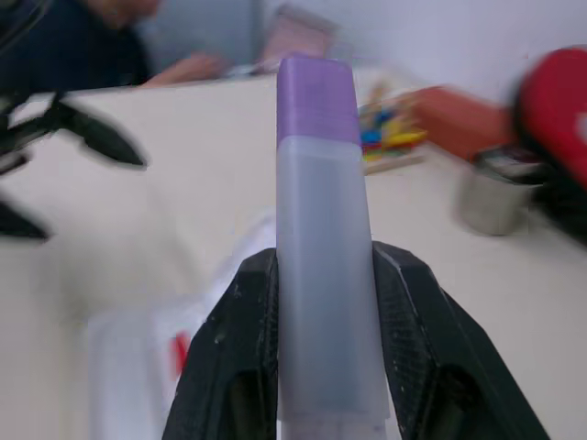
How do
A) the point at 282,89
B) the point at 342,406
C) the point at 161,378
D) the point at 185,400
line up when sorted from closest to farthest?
the point at 185,400 < the point at 342,406 < the point at 282,89 < the point at 161,378

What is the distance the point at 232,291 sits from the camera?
0.238 feet

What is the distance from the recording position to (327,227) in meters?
0.092

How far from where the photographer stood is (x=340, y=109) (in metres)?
0.110

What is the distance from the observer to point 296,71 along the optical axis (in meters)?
0.112

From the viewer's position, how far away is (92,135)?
0.748 ft

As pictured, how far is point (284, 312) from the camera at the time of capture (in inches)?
3.28

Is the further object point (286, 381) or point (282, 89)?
point (282, 89)

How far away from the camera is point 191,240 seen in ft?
1.152

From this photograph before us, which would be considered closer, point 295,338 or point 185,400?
point 185,400

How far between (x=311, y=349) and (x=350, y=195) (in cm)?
4.2

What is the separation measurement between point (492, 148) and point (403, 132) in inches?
5.42

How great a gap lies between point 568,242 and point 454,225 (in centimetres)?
13.0

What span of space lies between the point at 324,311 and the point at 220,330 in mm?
27

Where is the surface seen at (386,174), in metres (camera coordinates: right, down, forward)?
(0.129, -0.065, 0.485)

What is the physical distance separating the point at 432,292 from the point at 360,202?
3.7cm

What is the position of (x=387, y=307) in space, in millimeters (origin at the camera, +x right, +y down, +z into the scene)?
(21, 19, 79)

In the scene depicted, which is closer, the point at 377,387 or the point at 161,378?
the point at 377,387

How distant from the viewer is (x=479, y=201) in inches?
14.88

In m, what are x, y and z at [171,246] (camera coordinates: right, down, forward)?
(-0.114, 0.022, 0.343)

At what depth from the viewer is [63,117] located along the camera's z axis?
227 mm

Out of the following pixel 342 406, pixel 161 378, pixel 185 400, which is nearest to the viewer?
pixel 185 400

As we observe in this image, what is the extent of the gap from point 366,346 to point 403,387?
0.048 ft
